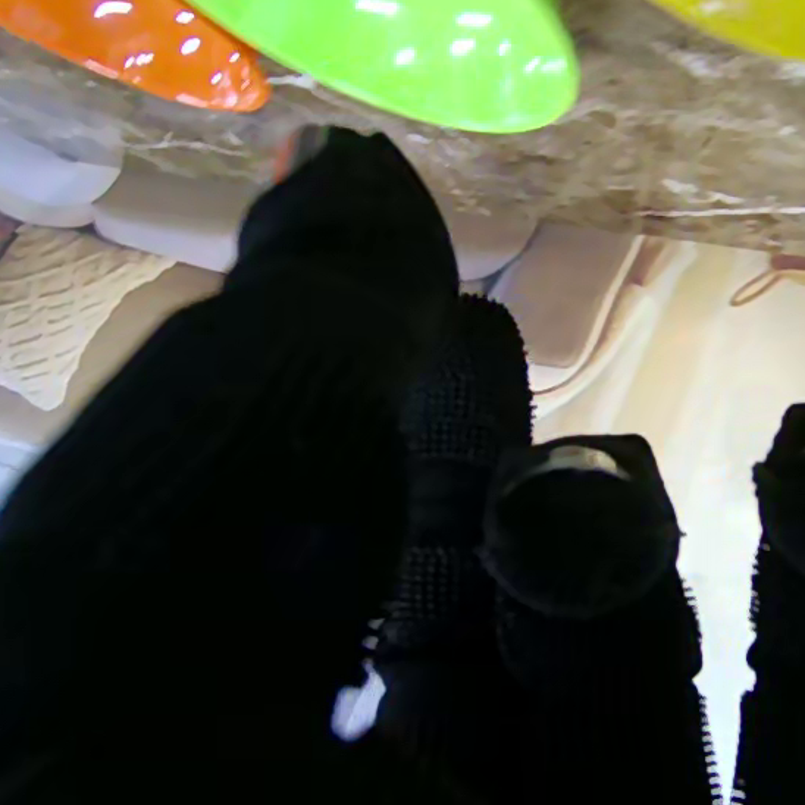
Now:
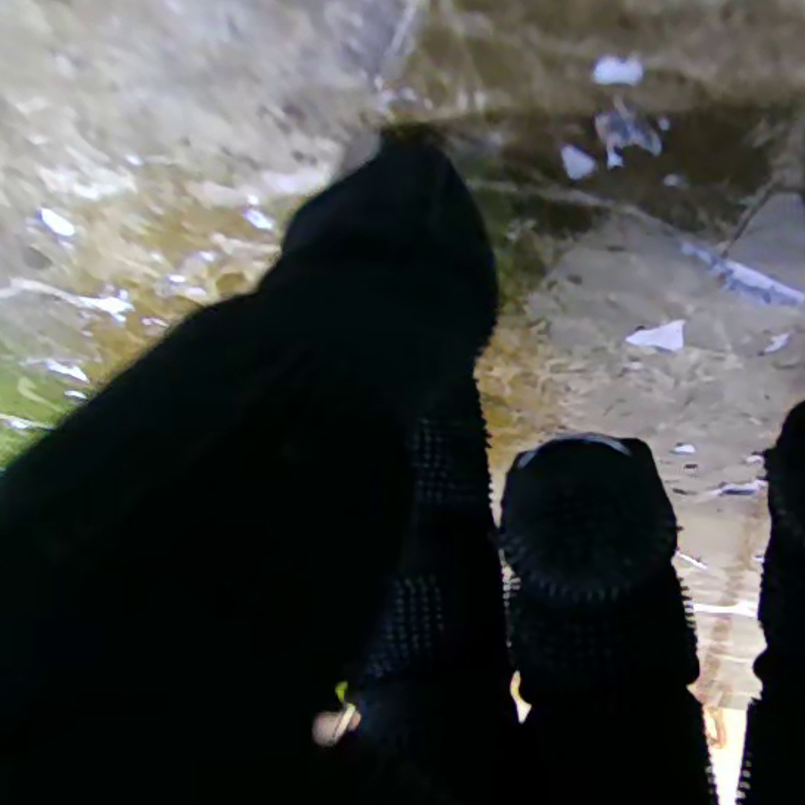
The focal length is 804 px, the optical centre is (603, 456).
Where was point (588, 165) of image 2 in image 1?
moved
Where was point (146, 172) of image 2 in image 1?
out of view
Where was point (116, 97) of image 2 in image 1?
out of view
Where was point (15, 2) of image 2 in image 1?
out of view
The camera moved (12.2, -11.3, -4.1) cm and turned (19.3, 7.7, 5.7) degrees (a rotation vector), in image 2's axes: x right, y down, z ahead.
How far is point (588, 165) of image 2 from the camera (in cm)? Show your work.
Match in image 1: it moved, so can't triangulate
Estimated depth ≈ 8.9 cm
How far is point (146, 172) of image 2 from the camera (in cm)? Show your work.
Match in image 1: out of view, so can't triangulate
Estimated depth ≈ 10.3 cm
